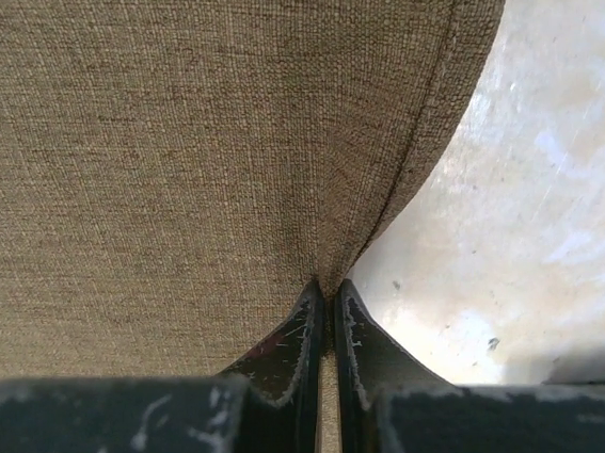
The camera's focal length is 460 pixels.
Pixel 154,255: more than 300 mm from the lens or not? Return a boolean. False
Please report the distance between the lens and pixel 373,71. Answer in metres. 0.112 m.
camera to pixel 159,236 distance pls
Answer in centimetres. 14.5 cm.
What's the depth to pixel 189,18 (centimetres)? 11.1 cm.
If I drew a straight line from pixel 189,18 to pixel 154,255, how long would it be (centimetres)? 7.2 cm.
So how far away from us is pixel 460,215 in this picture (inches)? 5.2 in.
